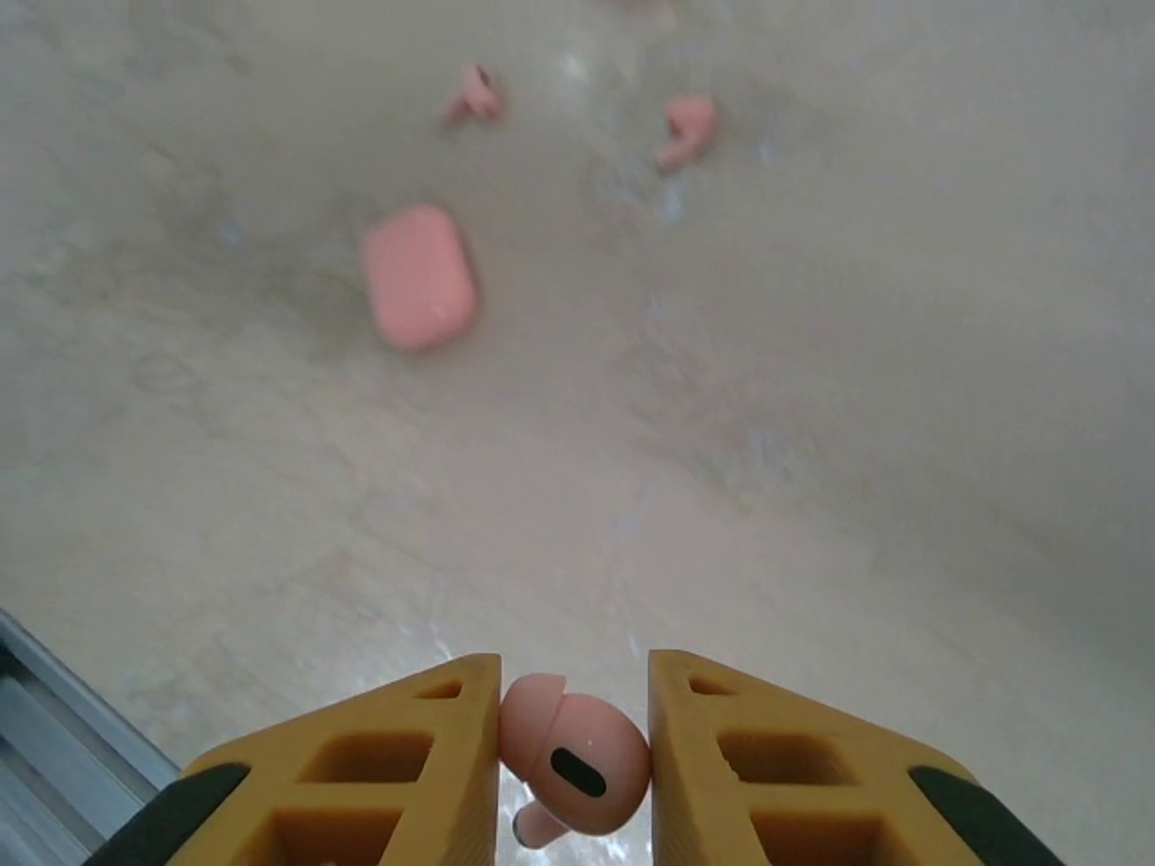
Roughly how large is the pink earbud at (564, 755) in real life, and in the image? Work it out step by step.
Real size ≈ 1.8 cm
Edges: (507, 766), (644, 742)
Size in pixels = sqrt((644 - 507)^2 + (766 - 742)^2) = 139 px
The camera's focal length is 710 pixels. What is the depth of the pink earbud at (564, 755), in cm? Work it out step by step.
Depth = focal length * real size / size in pixels = 710 * 1.8 / 139 = 9.2 cm
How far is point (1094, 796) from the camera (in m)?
0.210
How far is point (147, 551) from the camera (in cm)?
32.6
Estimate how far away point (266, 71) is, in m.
0.377
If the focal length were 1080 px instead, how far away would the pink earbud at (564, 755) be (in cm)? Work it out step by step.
Depth = focal length * real size / size in pixels = 1080 * 1.8 / 139 = 14.0 cm
